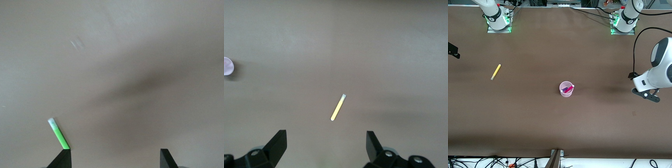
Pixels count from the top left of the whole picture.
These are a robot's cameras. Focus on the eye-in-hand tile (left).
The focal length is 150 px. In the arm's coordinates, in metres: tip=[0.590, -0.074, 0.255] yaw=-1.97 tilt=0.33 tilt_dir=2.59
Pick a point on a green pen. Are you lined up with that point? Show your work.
Green pen: pixel (58, 134)
Spot straight below the gripper: (126, 79)
Error right in the picture ≈ -0.217 m
Error up in the picture ≈ -0.176 m
Picture right, in the arm's axes = (cos(yaw), sin(yaw)) = (cos(-1.97), sin(-1.97)) = (-0.389, -0.921)
Picture up, in the arm's axes = (-sin(yaw), cos(yaw)) = (0.921, -0.389)
Move = error right × picture right + error up × picture up = -0.217 × (-0.389, -0.921) + (-0.176) × (0.921, -0.389) = (-0.078, 0.268) m
Goal = tip + move = (0.590, -0.074) + (-0.078, 0.268) = (0.512, 0.194) m
Distance to move = √((-0.078)² + 0.268²) = 0.279 m
Lined up (within 0.02 m)? 0.279 ≥ 0.02, so no
